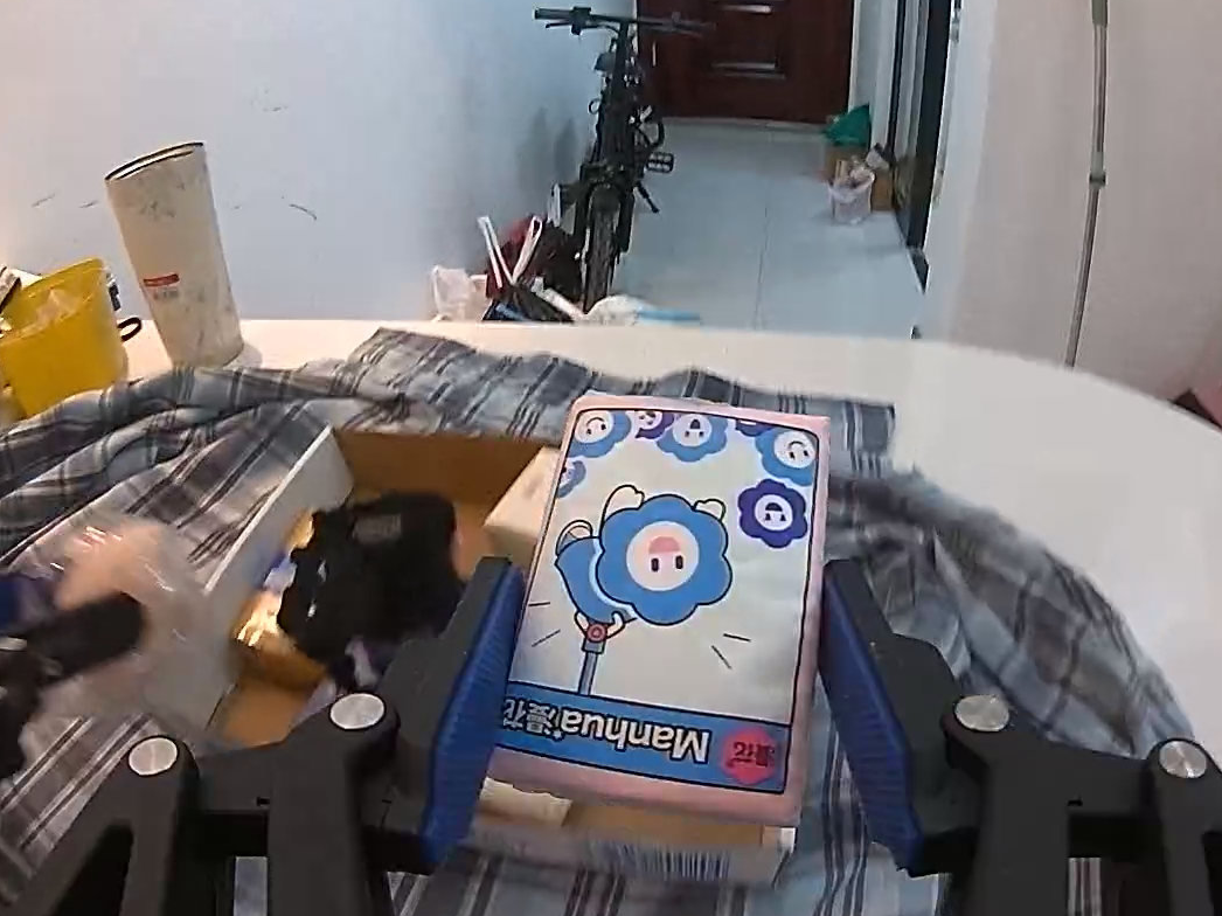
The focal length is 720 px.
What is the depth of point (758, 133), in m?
3.79
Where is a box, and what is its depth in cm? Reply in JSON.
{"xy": [633, 840], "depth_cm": 17.7}
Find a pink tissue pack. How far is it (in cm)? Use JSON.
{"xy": [665, 657], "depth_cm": 10.0}
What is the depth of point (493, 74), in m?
1.95
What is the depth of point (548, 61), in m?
2.40
